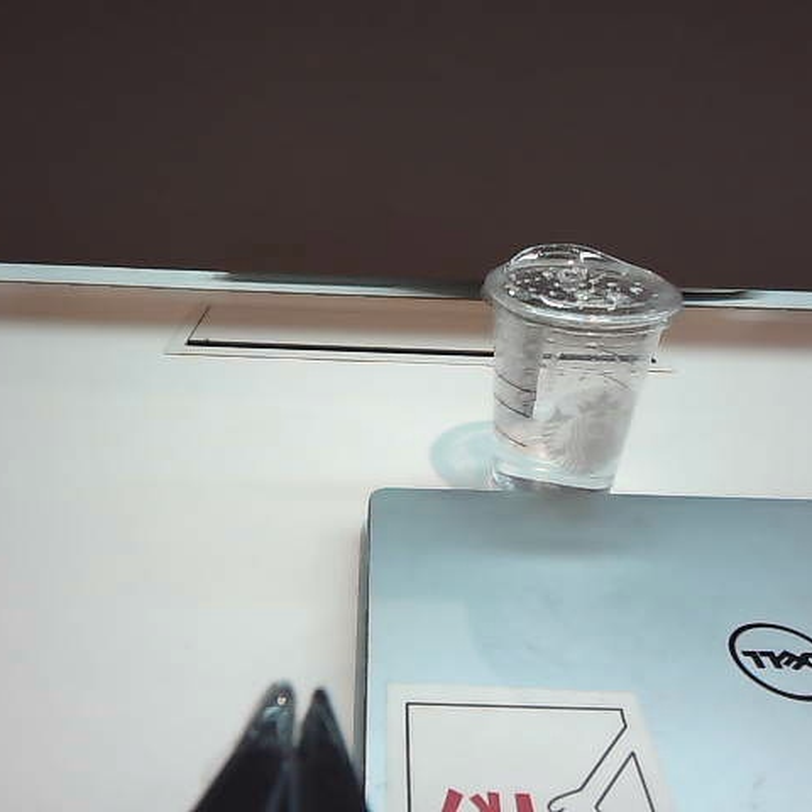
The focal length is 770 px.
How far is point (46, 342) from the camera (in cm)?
60.3
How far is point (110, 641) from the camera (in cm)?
32.2
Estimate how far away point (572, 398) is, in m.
0.374
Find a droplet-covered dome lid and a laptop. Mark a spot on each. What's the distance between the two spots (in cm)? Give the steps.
Droplet-covered dome lid: at (560, 286), depth ≈ 37.4 cm
Laptop: at (745, 616), depth ≈ 32.1 cm
Difference in the image plane ≈ 15.9 cm
Depth difference = 37.4 - 32.1 = 5.3 cm
Straight-line distance = sqrt(difference in the image plane^2 + depth difference^2) = sqrt(15.9^2 + 5.3^2) = 16.8 cm
